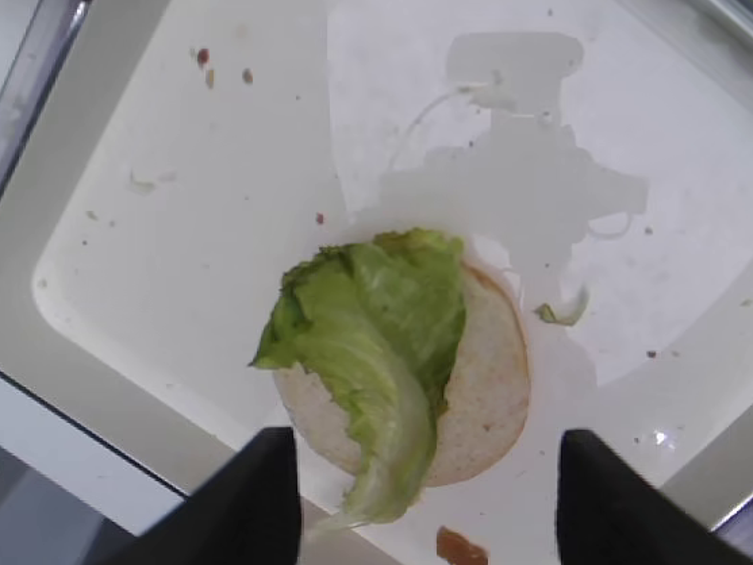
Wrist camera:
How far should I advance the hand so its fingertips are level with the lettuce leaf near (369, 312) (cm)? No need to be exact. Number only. 8
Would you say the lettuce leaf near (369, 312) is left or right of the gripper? left
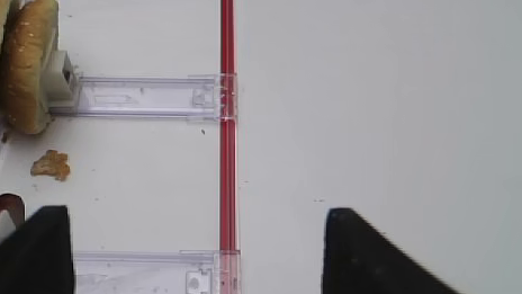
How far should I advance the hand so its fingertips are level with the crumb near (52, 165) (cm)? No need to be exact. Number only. 23
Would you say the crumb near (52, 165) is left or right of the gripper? left
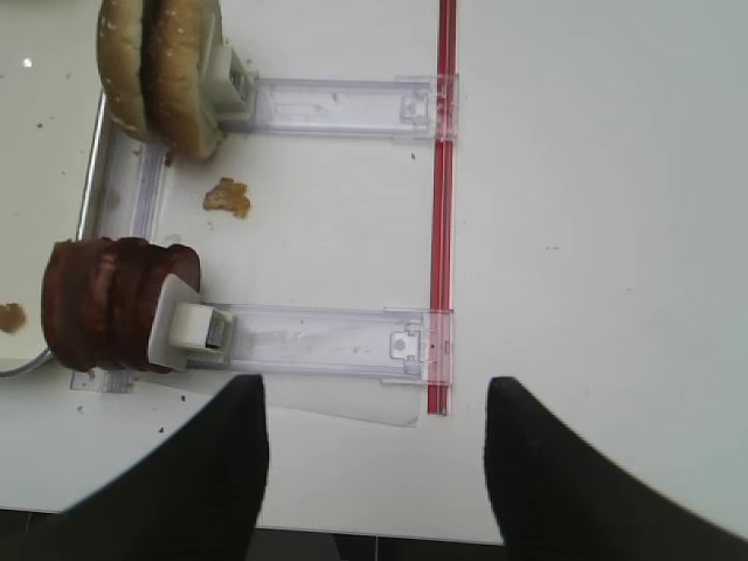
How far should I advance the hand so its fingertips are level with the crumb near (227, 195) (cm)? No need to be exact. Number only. 21
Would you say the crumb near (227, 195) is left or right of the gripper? left
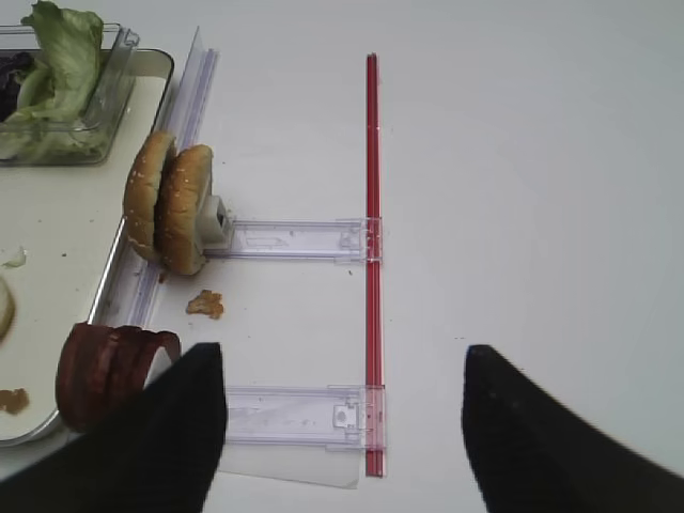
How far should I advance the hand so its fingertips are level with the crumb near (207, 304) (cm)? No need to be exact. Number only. 23
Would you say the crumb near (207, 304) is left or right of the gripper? left
